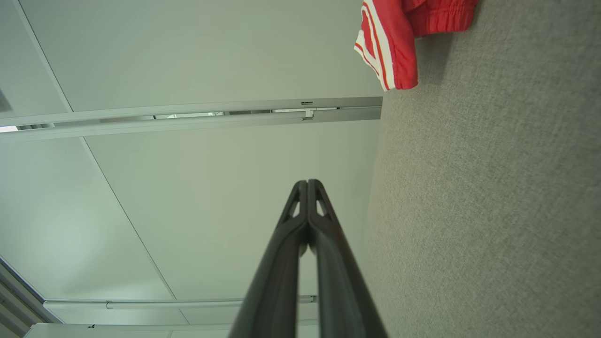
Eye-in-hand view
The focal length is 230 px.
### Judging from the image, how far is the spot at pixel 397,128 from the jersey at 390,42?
5 in

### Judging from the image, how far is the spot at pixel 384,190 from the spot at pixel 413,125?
5 in

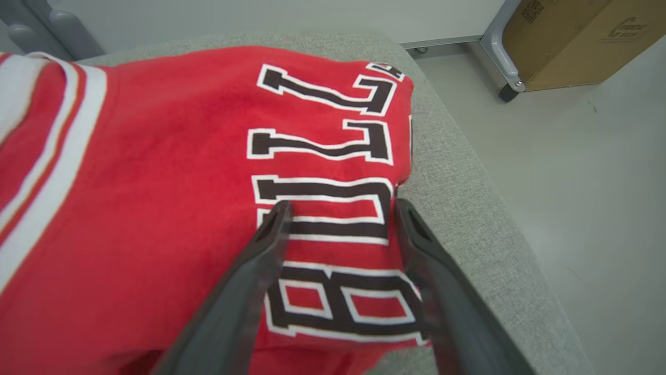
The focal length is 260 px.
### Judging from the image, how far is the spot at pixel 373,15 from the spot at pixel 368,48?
14 in

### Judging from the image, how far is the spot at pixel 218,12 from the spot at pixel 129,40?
7 in

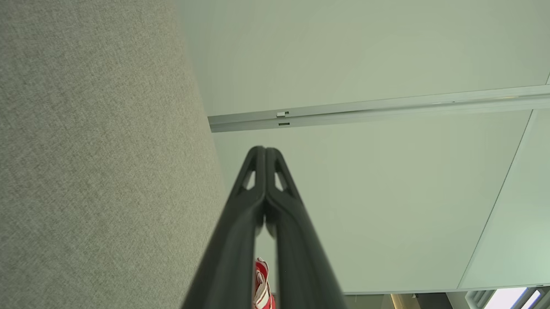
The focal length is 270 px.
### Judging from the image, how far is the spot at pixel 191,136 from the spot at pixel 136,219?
6 in

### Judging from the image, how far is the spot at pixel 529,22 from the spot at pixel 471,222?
28 in

